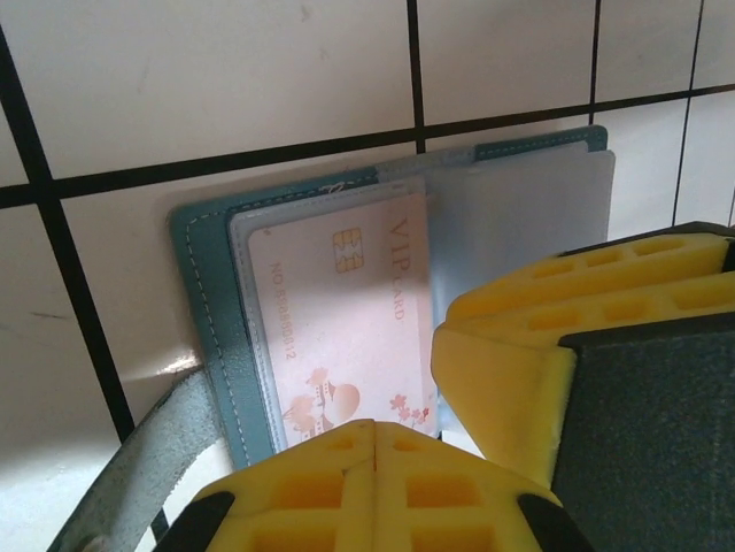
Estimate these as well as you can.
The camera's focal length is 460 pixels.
How much must you move, and which ways, to put your fingers on the card holder located at <208, 299>? [inches] Positive means right and up and forward. Answer: -1.5, 0.8, 1.0
